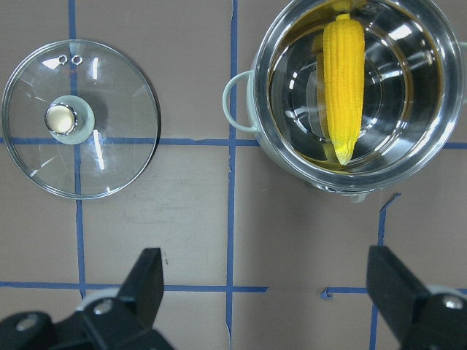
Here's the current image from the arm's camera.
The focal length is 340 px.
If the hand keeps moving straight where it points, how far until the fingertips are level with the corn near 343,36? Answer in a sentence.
Counting only the direction the gripper points, the corn near 343,36 is ahead of the jaw tips by 28.8 cm.
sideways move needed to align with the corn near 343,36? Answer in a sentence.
The TCP must translate sideways to align with the corn near 343,36, by 10.6 cm right.
